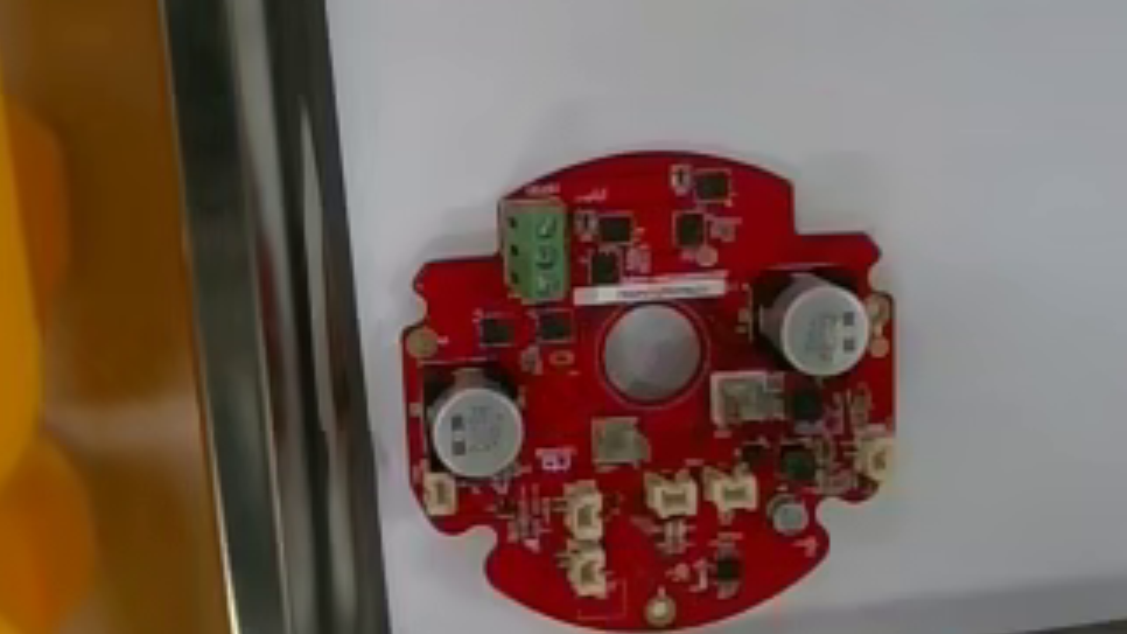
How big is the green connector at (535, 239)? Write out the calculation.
Physical size ≈ 1.9 cm
Endpoints: (535, 201), (535, 302)
Size in pixels = 302 - 201 = 101 px
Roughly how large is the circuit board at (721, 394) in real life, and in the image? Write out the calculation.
Physical size ≈ 9.1 cm
Endpoints: (407, 394), (894, 394)
Size in pixels = 894 - 407 = 487 px
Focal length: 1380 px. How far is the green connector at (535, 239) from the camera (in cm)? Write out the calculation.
Distance from the camera = focal length · physical size / size in pixels = 1380 · 1.9 / 101 = 26.0 cm
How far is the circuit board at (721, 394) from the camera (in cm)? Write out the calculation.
Distance from the camera = focal length · physical size / size in pixels = 1380 · 9.1 / 487 = 25.8 cm
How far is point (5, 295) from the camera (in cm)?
18.2
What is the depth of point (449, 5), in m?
0.240
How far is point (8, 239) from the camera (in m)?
0.180
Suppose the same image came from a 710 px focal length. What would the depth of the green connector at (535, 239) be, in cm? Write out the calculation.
Distance from the camera = focal length · physical size / size in pixels = 710 · 1.9 / 101 = 13.4 cm
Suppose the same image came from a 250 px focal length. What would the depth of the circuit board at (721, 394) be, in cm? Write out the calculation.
Distance from the camera = focal length · physical size / size in pixels = 250 · 9.1 / 487 = 4.7 cm
